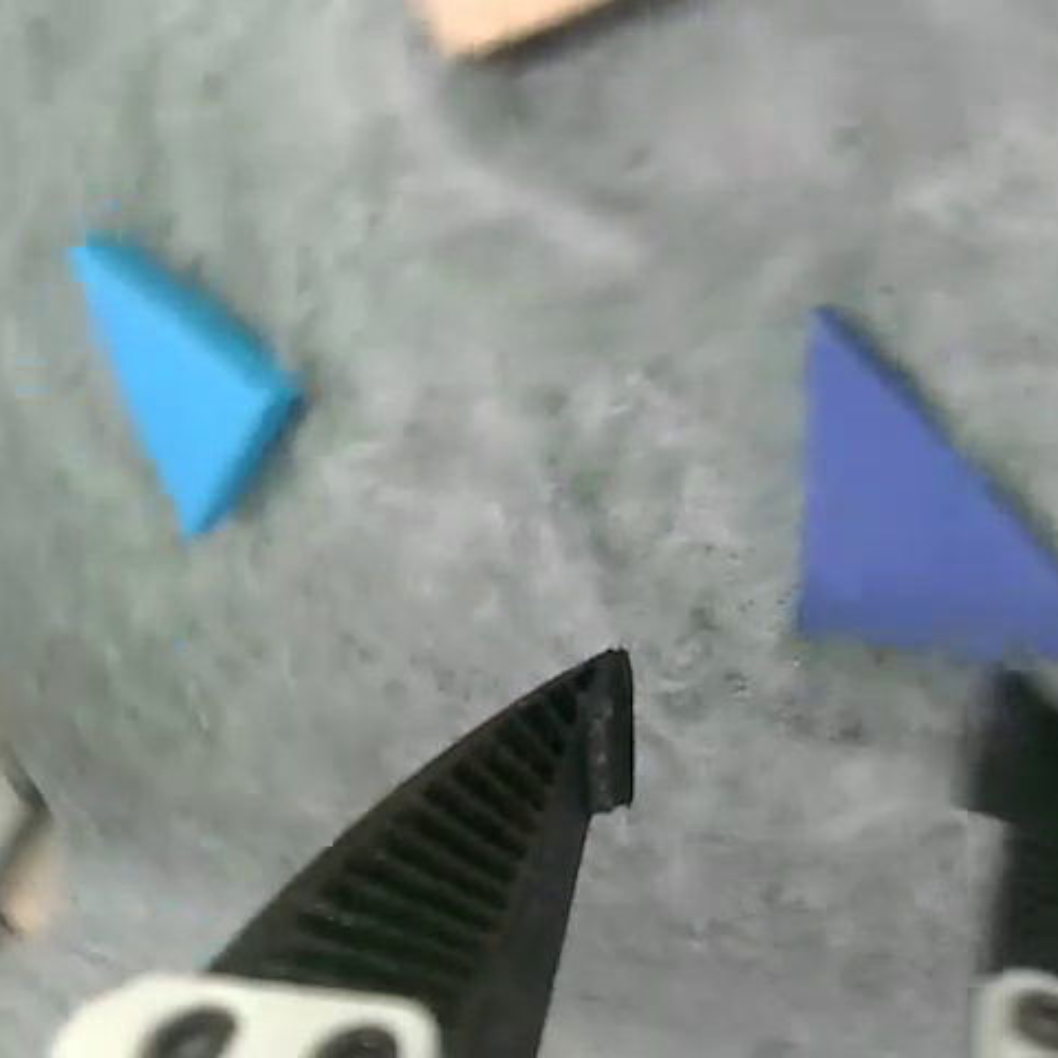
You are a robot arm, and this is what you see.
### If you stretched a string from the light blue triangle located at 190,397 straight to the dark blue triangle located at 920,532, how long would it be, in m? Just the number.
0.106

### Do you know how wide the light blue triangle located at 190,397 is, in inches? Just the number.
0.8

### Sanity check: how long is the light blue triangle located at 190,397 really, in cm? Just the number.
3.8

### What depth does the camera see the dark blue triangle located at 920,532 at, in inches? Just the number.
5.6

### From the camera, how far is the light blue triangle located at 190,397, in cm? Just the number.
14.4

